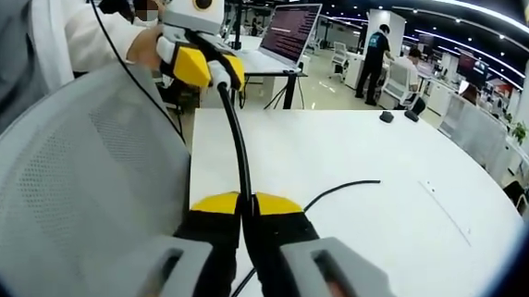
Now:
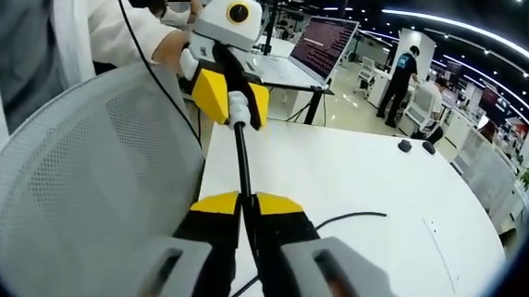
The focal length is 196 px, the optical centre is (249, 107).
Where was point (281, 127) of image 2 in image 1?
[261, 115]
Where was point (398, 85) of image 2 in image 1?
[372, 64]
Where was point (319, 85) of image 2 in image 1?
[291, 69]
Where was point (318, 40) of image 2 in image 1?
[285, 27]
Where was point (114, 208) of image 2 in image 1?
[107, 207]
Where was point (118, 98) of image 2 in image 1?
[100, 98]
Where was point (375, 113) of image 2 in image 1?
[353, 94]
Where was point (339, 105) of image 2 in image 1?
[317, 92]
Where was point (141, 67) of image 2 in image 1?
[118, 67]
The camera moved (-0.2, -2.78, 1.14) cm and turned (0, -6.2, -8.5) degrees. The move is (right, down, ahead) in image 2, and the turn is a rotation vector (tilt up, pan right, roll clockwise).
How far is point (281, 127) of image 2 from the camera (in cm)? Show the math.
Match in image 1: (261, 115)
Lens distortion: small
With the camera's turn undone = (261, 115) rotated by (0, 6.2, 8.5) degrees = (281, 118)
Parallax in y = 118 - 127 = -9 px, too small to triangulate
Depth ≈ 63.1 cm
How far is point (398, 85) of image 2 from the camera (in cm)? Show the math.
Match in image 1: (372, 64)
Lens distortion: too large to triangulate
Depth ≈ 284.6 cm
